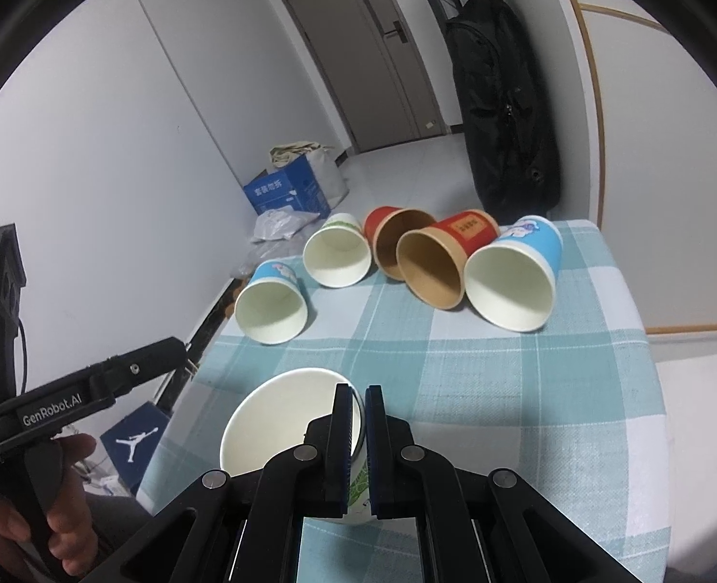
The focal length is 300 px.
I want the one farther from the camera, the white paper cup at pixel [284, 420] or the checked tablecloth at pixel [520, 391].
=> The checked tablecloth
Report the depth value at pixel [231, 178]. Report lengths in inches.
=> 53 in
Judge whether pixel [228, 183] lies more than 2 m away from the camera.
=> No
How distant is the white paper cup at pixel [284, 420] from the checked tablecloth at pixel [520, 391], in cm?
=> 15 cm
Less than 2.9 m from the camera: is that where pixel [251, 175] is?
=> Yes
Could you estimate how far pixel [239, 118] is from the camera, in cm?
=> 140 cm
